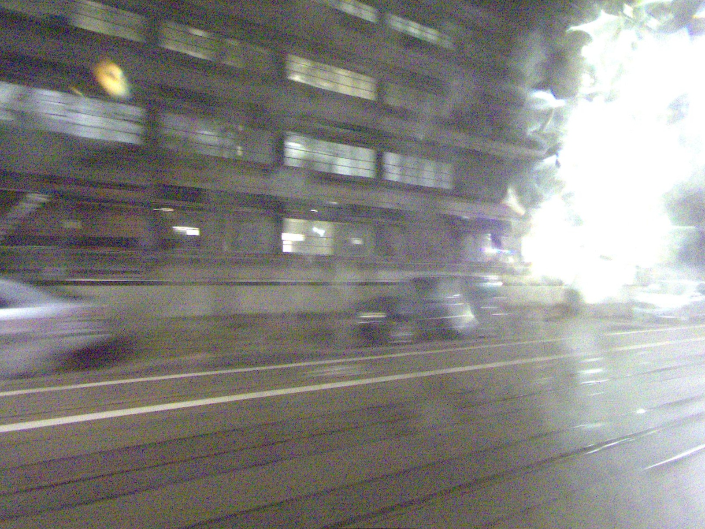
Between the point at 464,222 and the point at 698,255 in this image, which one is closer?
the point at 464,222

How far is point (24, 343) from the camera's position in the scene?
253 inches

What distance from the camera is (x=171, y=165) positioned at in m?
20.0

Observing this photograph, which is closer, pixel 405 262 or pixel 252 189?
pixel 252 189

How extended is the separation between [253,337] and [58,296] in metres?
3.11

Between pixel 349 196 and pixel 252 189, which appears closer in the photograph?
pixel 252 189

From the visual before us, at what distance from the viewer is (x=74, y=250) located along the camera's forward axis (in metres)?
18.5

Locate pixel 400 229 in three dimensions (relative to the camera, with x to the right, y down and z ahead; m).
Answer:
(2.89, -2.01, 25.69)

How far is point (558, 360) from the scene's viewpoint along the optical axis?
762 cm

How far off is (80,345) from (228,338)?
7.43 feet

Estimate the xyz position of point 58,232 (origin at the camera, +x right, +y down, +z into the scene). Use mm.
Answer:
(-11954, -1245, 18439)

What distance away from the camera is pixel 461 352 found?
857cm

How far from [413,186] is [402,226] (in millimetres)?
2318

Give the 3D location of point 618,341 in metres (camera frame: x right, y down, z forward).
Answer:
(6.08, 1.69, 9.54)

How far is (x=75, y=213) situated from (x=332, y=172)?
1127 cm

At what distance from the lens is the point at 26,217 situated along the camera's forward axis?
16.4 metres

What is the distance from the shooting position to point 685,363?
23.9 ft

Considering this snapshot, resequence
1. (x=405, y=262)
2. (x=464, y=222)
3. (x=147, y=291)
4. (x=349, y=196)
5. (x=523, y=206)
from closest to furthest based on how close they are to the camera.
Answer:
(x=147, y=291) → (x=349, y=196) → (x=405, y=262) → (x=464, y=222) → (x=523, y=206)

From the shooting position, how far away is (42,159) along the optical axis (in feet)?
59.3

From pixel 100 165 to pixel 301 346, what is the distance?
49.8 ft

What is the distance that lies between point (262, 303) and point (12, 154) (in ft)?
41.7

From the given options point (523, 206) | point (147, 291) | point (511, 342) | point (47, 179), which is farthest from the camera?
point (523, 206)

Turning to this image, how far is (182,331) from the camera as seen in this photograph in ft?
25.6
